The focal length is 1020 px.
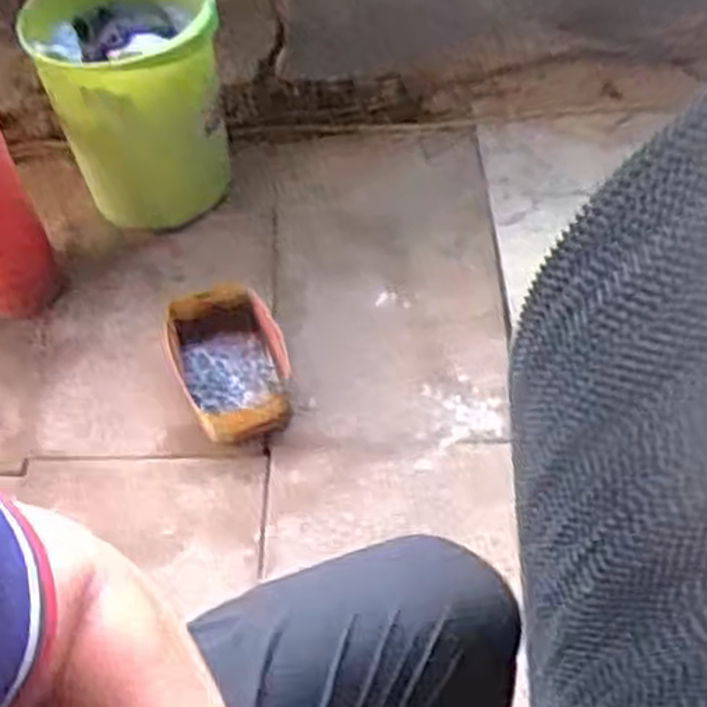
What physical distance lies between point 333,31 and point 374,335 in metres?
0.423

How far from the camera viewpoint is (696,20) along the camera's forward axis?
1.435 m

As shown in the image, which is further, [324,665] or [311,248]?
[311,248]

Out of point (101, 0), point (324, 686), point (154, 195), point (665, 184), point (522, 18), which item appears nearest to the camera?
point (665, 184)

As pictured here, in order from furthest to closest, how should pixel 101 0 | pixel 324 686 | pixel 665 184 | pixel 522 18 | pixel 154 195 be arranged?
pixel 522 18
pixel 154 195
pixel 101 0
pixel 324 686
pixel 665 184

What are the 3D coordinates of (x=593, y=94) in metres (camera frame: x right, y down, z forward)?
(0.322, -0.349, 1.396)

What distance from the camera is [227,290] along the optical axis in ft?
3.920

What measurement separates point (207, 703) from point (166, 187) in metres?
0.894

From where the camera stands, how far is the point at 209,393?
1.151 meters

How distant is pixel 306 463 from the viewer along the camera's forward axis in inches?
43.35

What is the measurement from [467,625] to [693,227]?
271 mm

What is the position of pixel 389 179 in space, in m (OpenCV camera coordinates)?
(0.048, -0.233, 1.375)

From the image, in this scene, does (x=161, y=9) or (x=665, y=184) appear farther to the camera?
(x=161, y=9)

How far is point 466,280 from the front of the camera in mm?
1240

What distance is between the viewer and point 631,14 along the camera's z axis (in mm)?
1420

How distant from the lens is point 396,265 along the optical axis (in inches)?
50.75

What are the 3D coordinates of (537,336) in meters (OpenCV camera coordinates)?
(0.110, -0.010, 0.620)

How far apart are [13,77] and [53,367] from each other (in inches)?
15.87

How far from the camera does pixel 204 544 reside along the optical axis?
3.501 ft

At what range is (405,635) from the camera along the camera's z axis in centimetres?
62.5

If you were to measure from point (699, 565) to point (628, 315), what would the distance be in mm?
152

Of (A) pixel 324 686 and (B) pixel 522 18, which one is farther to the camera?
(B) pixel 522 18

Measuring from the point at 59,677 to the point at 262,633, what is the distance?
0.828 feet
